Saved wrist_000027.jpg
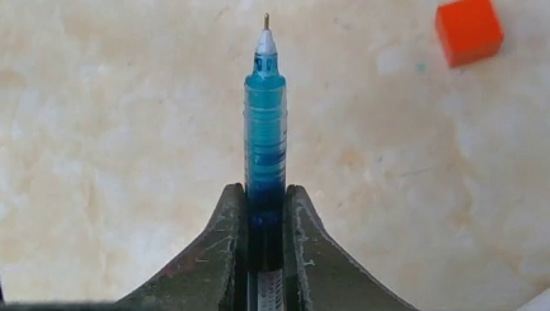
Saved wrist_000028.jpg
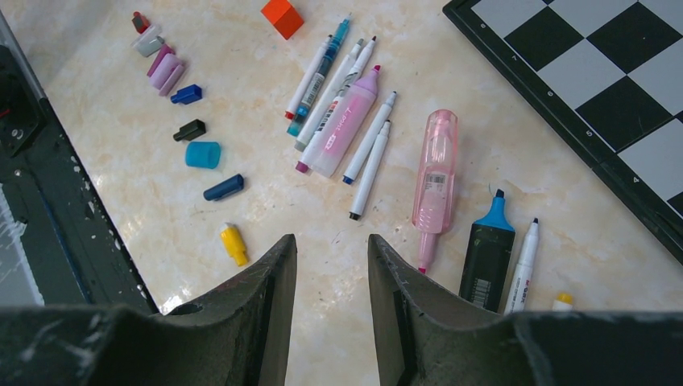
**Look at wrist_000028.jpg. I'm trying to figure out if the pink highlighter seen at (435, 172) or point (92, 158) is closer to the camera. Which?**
pink highlighter seen at (435, 172)

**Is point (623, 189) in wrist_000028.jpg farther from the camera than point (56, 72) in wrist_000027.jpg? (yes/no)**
No.

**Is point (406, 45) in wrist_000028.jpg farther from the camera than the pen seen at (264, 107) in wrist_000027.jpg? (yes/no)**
Yes.

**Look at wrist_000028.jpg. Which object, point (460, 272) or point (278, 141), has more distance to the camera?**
point (278, 141)

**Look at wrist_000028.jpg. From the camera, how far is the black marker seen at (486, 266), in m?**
0.228

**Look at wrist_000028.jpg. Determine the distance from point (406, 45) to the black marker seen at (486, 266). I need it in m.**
0.191

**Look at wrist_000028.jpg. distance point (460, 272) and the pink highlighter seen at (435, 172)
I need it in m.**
0.073

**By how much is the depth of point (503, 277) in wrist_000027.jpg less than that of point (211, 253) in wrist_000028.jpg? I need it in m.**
0.069

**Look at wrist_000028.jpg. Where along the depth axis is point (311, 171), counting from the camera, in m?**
0.303

